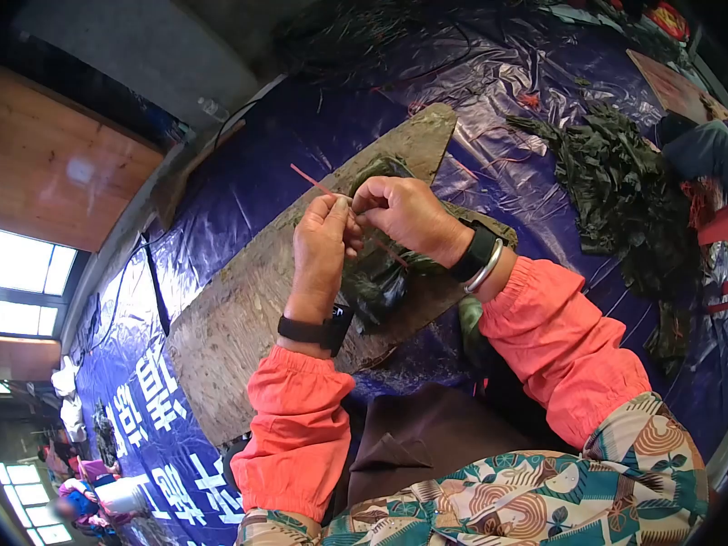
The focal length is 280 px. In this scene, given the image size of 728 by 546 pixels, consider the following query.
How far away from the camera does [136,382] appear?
112.9 cm

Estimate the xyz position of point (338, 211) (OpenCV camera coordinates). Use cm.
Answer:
(-3.0, -7.1, 32.0)

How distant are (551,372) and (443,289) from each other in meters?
0.193

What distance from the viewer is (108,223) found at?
3.905ft

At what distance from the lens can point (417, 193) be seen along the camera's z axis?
26.9cm

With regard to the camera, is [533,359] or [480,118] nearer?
[533,359]

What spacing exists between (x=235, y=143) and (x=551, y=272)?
1286 millimetres

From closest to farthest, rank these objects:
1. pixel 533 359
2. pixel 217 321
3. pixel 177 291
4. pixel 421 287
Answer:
pixel 533 359 → pixel 421 287 → pixel 217 321 → pixel 177 291

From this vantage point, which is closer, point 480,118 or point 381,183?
point 381,183

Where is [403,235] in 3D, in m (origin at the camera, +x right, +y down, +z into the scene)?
(0.039, -0.037, 0.278)

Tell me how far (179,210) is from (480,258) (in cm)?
142.0

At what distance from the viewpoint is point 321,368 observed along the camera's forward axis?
0.288 m

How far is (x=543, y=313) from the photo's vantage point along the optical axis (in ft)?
0.743

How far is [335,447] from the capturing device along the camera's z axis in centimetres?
28.6

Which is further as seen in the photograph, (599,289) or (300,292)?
(599,289)

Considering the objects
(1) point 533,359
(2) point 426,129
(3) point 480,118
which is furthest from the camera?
(3) point 480,118

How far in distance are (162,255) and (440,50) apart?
161.4 cm

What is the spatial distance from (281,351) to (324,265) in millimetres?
103

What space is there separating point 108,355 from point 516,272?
2303 mm

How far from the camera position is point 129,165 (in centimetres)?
103.0

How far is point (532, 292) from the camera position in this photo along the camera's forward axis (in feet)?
0.764

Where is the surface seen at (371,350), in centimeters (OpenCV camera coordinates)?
(1.1, 11.3, 39.8)

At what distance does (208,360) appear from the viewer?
0.481 meters
